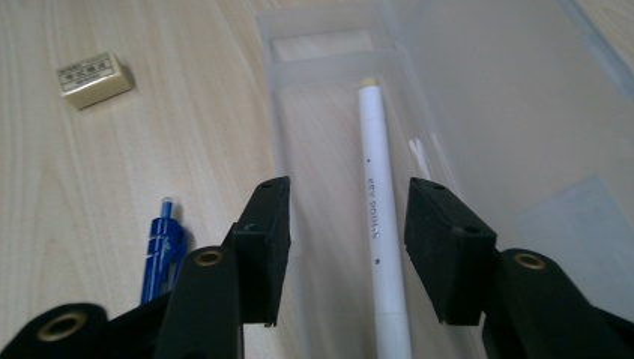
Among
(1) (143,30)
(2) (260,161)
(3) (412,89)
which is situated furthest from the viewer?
(1) (143,30)

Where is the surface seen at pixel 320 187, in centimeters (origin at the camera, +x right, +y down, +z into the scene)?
(0.2, 0.4, 16.2)

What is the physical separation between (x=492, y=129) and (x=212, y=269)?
11.1 cm

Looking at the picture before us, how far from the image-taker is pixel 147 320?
0.061 metres

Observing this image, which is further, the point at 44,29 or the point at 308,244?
the point at 44,29

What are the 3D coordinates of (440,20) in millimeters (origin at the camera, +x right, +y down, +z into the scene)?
(56, -72, 146)

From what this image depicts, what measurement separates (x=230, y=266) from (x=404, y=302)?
0.288 ft

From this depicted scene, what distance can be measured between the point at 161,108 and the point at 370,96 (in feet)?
0.381

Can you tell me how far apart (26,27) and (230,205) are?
19.2cm

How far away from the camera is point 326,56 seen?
200mm

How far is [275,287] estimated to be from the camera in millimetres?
78

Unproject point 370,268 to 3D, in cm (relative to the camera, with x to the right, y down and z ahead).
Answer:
(2.4, 3.9, 14.5)

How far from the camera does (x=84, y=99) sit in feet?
0.587

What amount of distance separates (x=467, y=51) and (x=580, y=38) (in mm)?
46

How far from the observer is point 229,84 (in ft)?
0.625

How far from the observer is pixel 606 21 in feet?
0.693

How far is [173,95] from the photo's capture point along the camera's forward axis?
18.7 centimetres

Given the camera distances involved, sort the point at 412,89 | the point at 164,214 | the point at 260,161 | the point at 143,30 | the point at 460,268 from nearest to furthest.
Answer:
the point at 460,268
the point at 164,214
the point at 260,161
the point at 412,89
the point at 143,30

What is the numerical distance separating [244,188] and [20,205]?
110mm

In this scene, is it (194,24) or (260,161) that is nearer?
(260,161)

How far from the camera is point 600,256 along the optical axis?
0.088m

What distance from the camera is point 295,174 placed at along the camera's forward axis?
16.5 cm

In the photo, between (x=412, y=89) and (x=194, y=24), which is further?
(x=194, y=24)
